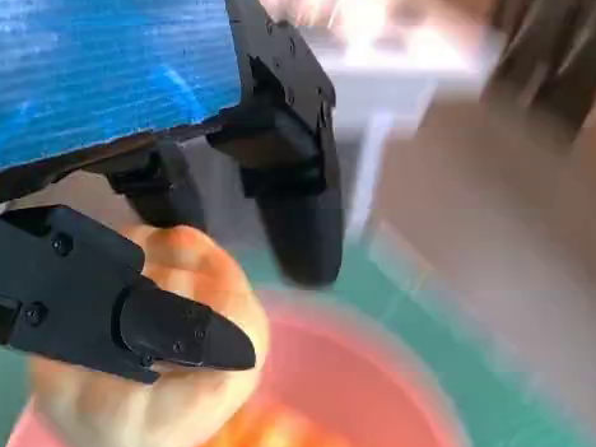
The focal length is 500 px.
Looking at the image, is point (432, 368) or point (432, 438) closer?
point (432, 438)

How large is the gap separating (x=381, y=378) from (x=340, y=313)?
152 mm

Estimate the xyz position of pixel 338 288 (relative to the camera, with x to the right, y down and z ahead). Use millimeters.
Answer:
(34, 56, 429)

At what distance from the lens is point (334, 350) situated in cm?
26.7

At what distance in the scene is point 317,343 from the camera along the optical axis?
270 millimetres

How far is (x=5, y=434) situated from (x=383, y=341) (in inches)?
10.53

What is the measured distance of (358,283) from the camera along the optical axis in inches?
17.23

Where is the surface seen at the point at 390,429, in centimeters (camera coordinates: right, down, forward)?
(4.6, 10.2, 24.6)

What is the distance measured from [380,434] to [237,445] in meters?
0.074

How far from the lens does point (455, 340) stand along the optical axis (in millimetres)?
393

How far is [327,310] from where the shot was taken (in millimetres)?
407

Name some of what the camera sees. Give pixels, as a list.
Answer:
- blue tape [65,46]
- bread [166,376]

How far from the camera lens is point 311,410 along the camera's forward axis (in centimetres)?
27.3

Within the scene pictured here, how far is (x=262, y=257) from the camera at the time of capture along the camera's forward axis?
449 millimetres

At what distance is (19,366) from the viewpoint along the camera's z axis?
0.329m

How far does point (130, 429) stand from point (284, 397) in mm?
173
